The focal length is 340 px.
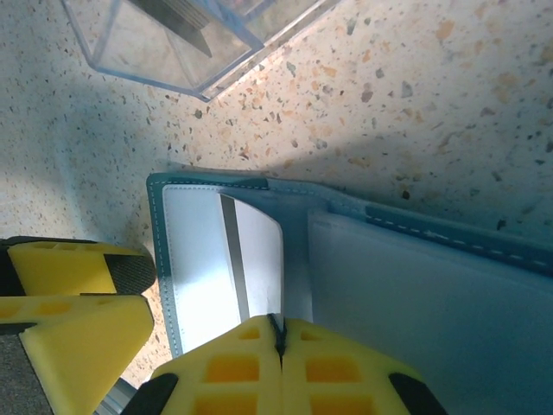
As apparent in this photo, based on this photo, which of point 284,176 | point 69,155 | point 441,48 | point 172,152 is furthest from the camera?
point 69,155

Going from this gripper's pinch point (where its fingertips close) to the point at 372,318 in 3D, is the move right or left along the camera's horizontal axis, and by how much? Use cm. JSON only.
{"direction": "right", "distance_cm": 2.4}

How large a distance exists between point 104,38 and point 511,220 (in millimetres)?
93

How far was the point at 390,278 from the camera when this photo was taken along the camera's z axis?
8.6cm

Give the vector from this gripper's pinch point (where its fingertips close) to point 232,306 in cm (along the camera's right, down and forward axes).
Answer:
(-1.8, 0.0, 3.1)

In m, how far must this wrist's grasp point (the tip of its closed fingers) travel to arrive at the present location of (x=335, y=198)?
0.04

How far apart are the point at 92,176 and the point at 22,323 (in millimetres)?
108

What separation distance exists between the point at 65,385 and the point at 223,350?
5.6 centimetres

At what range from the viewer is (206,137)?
12.3 centimetres

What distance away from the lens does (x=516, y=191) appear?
7.3 cm

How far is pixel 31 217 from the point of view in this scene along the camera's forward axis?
259mm

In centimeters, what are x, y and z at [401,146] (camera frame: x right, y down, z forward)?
(3.1, -1.6, 8.4)

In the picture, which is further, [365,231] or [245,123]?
[245,123]

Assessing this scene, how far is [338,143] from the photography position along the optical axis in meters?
0.09

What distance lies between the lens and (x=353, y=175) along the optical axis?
0.09 m

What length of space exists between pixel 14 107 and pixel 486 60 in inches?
10.24

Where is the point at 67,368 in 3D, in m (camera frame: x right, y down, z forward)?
(-0.060, 0.045, 0.095)

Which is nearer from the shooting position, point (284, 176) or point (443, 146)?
point (443, 146)

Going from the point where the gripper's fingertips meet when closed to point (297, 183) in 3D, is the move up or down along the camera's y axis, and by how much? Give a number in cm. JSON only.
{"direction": "up", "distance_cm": 4.3}

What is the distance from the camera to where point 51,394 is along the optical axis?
0.09 metres

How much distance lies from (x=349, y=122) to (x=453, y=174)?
1.14 inches

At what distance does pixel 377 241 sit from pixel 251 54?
6.5 cm

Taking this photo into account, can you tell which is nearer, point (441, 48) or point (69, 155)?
point (441, 48)

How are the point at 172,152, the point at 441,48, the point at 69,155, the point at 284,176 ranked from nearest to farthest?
the point at 441,48 → the point at 284,176 → the point at 172,152 → the point at 69,155

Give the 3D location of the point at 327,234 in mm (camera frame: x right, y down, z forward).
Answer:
(14, 7, 95)

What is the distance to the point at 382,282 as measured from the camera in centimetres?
8.8

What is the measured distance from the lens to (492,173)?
0.07 metres
